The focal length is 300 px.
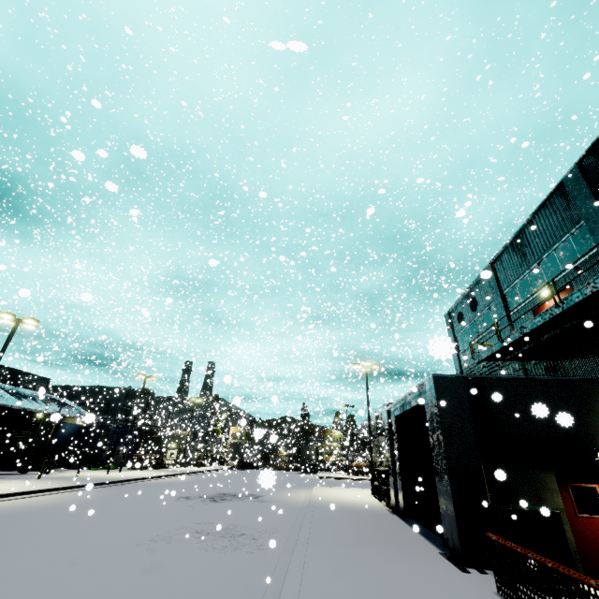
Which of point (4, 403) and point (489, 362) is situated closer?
point (489, 362)

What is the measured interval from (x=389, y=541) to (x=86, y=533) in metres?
10.0

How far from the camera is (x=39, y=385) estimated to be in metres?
41.6

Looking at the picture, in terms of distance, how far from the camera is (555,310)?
11227 millimetres

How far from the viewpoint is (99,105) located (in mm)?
5922

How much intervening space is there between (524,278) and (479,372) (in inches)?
327

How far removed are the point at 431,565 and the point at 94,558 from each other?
28.7 feet

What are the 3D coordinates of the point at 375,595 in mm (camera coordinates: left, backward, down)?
(-1478, -5805, 5741)

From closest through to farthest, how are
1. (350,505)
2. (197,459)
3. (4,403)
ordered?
1. (350,505)
2. (4,403)
3. (197,459)

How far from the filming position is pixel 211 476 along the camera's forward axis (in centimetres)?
3494

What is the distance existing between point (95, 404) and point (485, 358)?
47954 mm

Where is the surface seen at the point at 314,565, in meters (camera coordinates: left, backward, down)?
(-0.37, -7.26, 6.46)

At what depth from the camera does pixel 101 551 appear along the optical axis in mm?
8375

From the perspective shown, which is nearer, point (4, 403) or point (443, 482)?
point (443, 482)

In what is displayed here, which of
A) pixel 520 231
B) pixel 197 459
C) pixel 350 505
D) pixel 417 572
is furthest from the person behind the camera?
pixel 197 459

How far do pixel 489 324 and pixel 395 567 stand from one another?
61.7 ft

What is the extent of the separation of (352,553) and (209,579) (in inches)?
152

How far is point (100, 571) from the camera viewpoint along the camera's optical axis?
706cm

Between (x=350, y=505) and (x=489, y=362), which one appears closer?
(x=350, y=505)

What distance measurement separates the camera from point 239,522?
12.6m

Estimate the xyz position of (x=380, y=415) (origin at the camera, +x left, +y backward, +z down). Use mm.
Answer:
(-15188, -56188, 21685)

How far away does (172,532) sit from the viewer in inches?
422

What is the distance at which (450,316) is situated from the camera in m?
27.7
